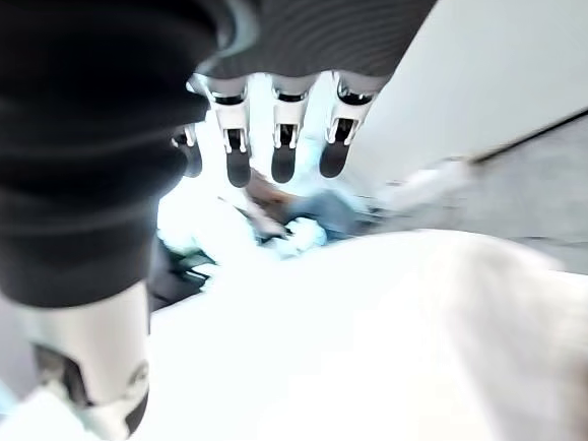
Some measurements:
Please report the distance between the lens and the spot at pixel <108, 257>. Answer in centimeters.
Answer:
Around 8.0 cm.
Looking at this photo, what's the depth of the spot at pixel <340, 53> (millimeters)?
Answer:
82 mm from the camera.
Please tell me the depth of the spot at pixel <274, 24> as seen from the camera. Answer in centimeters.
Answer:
Roughly 7.3 cm from the viewpoint.
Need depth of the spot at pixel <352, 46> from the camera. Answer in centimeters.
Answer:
About 8.1 cm from the camera.
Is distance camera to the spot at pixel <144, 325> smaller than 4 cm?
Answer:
No.
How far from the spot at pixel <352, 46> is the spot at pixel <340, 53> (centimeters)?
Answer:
I get 0.3 cm.
